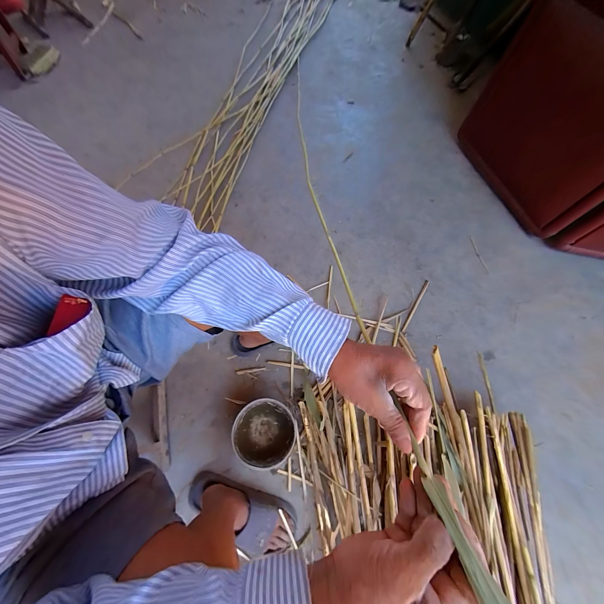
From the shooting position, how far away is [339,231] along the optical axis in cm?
106.1

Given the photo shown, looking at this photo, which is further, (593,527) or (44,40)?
(44,40)

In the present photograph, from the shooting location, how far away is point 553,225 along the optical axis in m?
0.99

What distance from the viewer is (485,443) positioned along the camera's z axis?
632 mm

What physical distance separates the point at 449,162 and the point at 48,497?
1609 millimetres

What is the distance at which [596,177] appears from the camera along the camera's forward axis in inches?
34.47

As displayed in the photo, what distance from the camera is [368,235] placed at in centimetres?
105.4

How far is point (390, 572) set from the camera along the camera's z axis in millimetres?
185

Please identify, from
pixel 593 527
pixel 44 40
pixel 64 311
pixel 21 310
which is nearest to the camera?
pixel 21 310

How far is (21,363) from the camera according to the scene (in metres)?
0.21

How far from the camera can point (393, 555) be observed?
191 mm

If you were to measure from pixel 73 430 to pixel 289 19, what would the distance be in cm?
249.6

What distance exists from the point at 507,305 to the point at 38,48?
2674 mm

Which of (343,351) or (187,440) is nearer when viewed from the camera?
(343,351)

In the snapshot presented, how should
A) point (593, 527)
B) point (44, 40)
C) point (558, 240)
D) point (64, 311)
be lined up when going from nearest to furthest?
point (64, 311), point (593, 527), point (558, 240), point (44, 40)

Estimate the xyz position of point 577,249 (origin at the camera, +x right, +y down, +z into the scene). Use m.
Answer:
(1.097, -0.207, 1.018)

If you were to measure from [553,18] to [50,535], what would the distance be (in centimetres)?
167.8

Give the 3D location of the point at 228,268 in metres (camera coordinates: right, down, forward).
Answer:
(-0.085, -0.038, 0.296)

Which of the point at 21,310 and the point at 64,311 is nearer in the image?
the point at 21,310

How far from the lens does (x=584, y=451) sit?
77.8cm

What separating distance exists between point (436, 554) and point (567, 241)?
1.31m

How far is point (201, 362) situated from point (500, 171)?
1.51 metres

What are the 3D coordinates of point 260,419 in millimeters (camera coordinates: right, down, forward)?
(-117, 334, 725)
